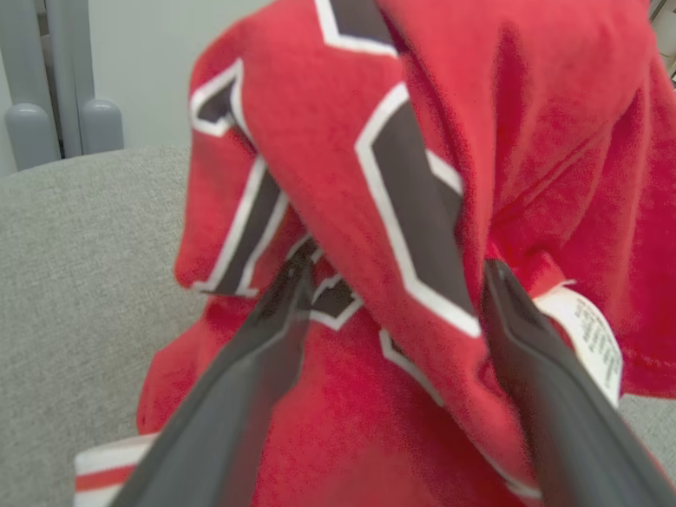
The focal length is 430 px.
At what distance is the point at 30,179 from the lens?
0.267m

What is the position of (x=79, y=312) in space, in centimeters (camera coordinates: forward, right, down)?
(20.1, -11.5, 2.6)

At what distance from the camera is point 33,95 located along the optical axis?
18.22 inches

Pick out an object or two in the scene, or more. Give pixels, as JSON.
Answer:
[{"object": "red jersey", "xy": [433, 95]}]

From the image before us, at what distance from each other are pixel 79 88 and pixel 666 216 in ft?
1.820

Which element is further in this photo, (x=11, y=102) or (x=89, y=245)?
(x=11, y=102)

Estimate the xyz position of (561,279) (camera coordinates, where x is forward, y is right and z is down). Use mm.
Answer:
(120, 66, 8)

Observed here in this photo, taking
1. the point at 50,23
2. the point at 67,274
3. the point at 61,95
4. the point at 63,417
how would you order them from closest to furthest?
the point at 63,417 → the point at 67,274 → the point at 50,23 → the point at 61,95

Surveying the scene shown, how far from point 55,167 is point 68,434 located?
0.595ft

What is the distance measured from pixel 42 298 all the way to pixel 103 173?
9.4 centimetres

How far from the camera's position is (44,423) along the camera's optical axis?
0.568 ft

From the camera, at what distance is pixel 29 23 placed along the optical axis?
41.8 centimetres

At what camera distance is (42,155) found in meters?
0.502

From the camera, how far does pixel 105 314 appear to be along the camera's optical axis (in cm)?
20.1

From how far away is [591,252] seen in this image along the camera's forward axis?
0.382 feet

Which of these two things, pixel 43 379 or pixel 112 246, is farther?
pixel 112 246

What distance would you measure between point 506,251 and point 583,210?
2.4 centimetres

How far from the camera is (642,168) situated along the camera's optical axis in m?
0.109
